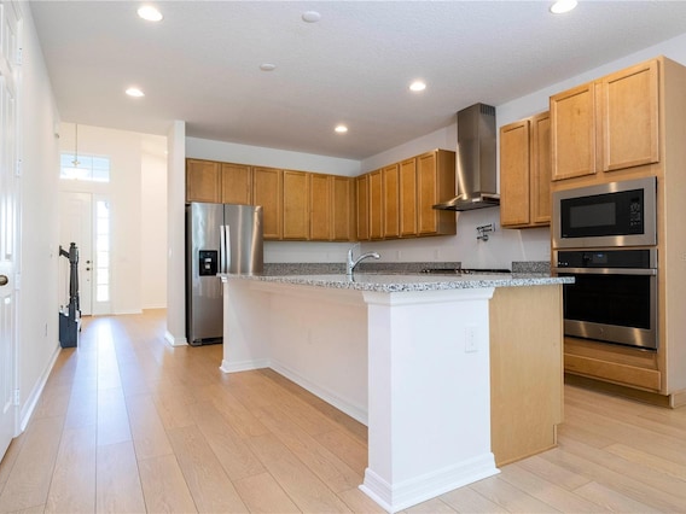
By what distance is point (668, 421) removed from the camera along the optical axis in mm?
2600

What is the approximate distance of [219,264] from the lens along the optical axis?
5154 mm

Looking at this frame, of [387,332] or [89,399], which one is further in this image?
[89,399]

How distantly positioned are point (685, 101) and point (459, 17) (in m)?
1.70

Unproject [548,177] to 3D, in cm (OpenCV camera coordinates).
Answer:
(183, -70, 372)

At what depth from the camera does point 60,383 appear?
11.3 ft

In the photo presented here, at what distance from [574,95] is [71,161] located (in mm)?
7869

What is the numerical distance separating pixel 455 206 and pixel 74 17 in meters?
3.76

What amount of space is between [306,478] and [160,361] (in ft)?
9.34

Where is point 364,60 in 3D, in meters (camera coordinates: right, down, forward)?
(0.17, -1.62, 3.44)

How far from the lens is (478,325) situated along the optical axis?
6.39 feet

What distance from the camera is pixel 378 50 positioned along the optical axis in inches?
128

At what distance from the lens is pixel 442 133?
528 centimetres

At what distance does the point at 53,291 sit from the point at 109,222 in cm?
402

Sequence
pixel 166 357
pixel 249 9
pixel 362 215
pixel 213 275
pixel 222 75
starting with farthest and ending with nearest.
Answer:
pixel 362 215 → pixel 213 275 → pixel 166 357 → pixel 222 75 → pixel 249 9

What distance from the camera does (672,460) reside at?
2072 millimetres

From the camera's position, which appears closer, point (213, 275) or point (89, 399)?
point (89, 399)

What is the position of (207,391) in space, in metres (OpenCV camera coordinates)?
(-1.04, 1.03, 3.18)

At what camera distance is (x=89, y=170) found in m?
7.60

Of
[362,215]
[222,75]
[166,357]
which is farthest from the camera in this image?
[362,215]

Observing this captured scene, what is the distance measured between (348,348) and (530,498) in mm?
1306

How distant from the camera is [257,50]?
3242mm
